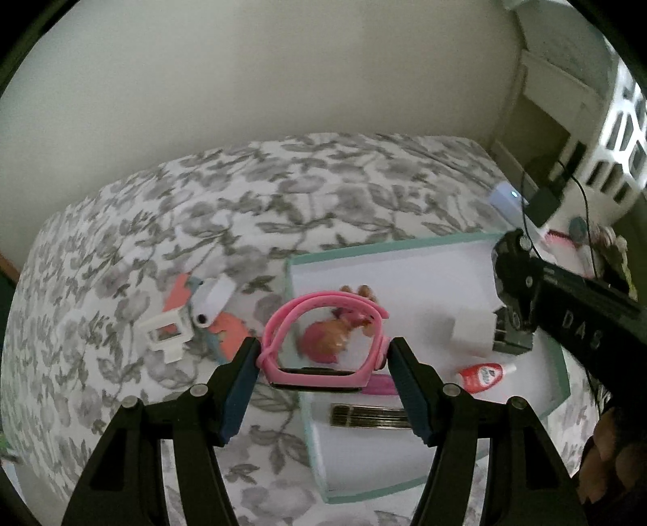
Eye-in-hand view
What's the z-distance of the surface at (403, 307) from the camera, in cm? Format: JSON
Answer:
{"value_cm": 24.6}
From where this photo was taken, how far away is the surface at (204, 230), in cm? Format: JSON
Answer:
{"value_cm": 30.7}
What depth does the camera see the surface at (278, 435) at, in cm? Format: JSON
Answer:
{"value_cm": 19.2}
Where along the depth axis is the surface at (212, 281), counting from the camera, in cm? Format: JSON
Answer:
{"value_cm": 24.1}
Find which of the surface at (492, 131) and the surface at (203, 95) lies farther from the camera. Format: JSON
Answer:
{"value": "surface at (492, 131)"}
